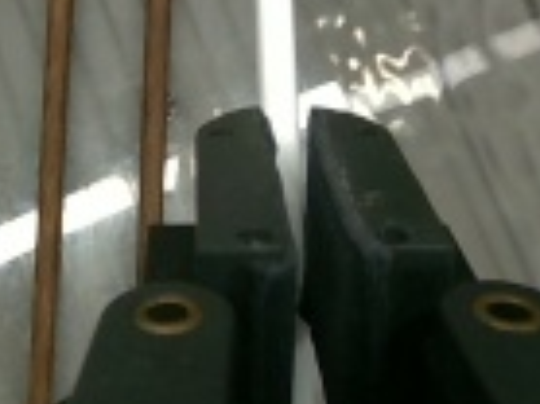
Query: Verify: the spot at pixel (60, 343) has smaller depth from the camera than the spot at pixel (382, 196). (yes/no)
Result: No
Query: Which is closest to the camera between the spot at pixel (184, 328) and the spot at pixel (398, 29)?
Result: The spot at pixel (184, 328)
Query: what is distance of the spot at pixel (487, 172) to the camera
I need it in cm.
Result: About 22.8 centimeters
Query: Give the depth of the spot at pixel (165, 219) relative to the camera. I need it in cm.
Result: About 21.0 centimeters
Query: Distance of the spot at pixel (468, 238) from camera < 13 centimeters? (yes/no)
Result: No
